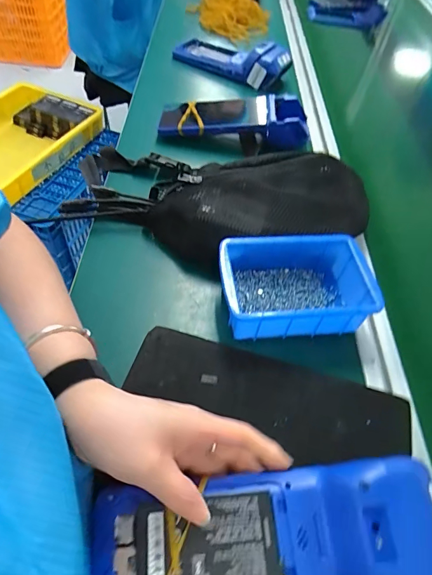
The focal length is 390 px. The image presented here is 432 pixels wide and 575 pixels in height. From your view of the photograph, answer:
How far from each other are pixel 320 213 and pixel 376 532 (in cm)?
30.5

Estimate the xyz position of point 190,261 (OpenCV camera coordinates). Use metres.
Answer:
(-0.029, -0.029, 0.437)

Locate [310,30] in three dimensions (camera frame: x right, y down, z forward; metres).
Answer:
(0.251, -0.680, 1.018)

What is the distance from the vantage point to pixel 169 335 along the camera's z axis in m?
0.373

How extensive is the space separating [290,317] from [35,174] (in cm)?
84.8

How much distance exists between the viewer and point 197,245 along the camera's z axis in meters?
0.430

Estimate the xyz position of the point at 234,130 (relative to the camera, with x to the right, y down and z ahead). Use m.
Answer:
(0.028, -0.236, 0.579)

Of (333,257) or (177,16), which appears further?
(177,16)

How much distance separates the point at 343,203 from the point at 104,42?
0.905 meters

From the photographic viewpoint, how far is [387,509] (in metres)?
0.238

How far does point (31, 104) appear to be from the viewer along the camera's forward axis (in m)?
1.030

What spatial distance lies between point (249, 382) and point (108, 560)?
0.547 ft

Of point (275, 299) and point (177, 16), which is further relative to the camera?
point (177, 16)

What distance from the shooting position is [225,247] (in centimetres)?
38.0

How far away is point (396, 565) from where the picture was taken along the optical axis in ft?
0.743

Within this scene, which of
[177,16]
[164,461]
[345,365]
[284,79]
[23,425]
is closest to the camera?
[23,425]

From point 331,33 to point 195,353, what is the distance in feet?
3.329

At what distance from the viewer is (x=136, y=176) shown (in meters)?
0.521

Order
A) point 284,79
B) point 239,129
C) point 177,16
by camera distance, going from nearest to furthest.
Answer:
point 239,129 < point 284,79 < point 177,16

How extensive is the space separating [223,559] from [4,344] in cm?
19.1

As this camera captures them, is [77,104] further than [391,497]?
Yes

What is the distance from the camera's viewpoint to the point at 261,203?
417 millimetres

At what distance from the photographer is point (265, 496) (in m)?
0.264
